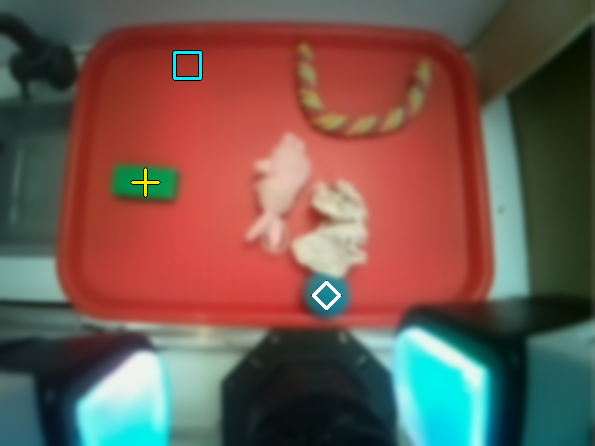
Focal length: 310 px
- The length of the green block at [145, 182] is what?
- 6.4 cm.
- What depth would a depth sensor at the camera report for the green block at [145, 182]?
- 28.4 cm.
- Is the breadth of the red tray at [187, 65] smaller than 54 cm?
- Yep.
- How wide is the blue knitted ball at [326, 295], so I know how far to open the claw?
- 4.0 cm.
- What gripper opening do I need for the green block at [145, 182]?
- 3.1 cm.
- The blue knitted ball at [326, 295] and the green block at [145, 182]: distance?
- 19.5 cm.
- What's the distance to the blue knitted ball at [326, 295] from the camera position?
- 26.3 cm.
